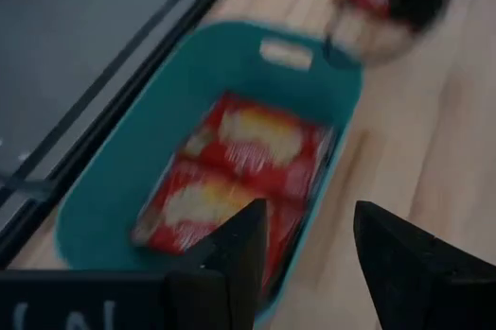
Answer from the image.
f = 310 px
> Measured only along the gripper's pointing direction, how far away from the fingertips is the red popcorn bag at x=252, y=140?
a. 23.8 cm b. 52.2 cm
a. 23.8 cm
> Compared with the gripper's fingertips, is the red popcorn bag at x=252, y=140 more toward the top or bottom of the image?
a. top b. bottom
a. top
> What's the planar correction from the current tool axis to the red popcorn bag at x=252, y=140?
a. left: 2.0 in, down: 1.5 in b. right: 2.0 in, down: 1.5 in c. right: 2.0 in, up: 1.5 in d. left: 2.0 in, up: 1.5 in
a. left: 2.0 in, down: 1.5 in
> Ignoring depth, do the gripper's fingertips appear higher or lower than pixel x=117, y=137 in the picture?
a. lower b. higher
a. lower
